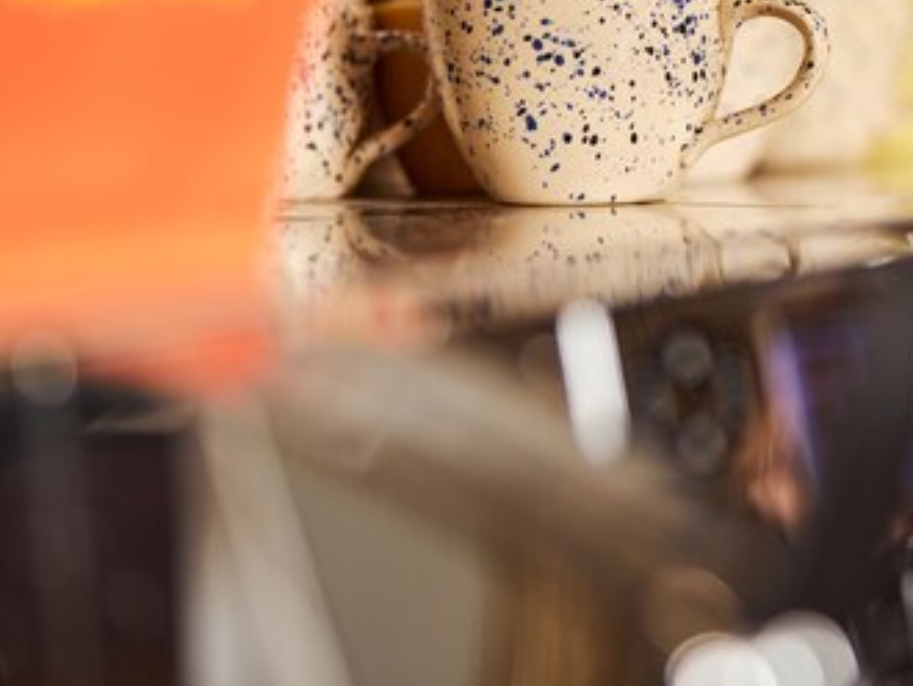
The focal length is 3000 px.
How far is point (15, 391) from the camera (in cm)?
53.3
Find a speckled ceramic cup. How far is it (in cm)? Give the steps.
Position in the image: (598, 73)
Endpoints: (438, 84), (825, 62)
Size in the image = sqrt((825 - 438)^2 + (84 - 62)^2) = 388 px
Actual size ≈ 10.2 cm
Distance from the camera = focal length * actual size / size in the image = 3000 * 10.2 / 388 = 78.9 cm
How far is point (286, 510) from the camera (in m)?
0.555
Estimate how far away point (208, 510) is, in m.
0.547
